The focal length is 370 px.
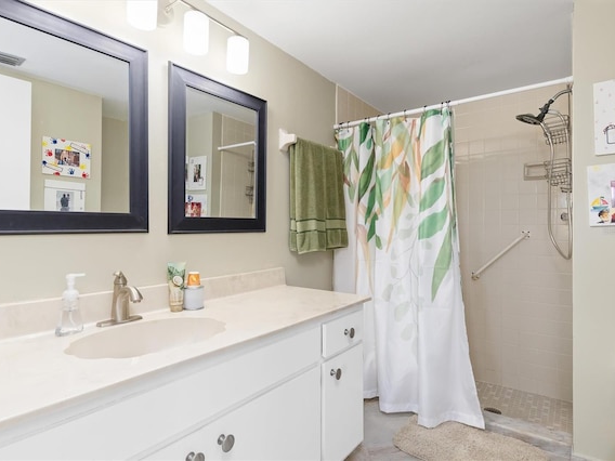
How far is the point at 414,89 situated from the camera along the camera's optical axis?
9.28 ft

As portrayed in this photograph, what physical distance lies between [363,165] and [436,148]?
19.0 inches

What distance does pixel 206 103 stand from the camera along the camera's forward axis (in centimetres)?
171

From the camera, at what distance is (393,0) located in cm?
175

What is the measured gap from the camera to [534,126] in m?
2.71

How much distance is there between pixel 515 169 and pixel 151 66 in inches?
99.7

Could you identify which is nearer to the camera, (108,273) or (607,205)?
(108,273)

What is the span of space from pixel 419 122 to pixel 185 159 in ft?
4.53

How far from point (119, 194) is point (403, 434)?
1.85 m

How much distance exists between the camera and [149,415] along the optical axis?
2.85 ft

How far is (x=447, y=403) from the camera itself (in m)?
2.15

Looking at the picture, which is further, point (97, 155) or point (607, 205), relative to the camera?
point (607, 205)

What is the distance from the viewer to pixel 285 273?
218 centimetres

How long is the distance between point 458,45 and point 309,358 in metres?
1.95

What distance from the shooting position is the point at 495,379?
2836 mm

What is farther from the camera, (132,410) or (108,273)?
(108,273)

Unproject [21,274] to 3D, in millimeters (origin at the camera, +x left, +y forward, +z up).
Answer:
(892, 1120, -136)

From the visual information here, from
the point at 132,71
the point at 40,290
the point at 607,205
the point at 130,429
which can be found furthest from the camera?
the point at 607,205

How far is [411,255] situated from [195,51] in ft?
5.22

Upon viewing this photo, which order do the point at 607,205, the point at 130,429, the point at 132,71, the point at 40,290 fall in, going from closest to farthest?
1. the point at 130,429
2. the point at 40,290
3. the point at 132,71
4. the point at 607,205

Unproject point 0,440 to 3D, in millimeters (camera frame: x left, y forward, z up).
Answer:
(550, 644, -377)

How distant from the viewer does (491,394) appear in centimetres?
266

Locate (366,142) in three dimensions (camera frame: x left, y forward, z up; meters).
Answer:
(-0.38, 2.42, 0.57)
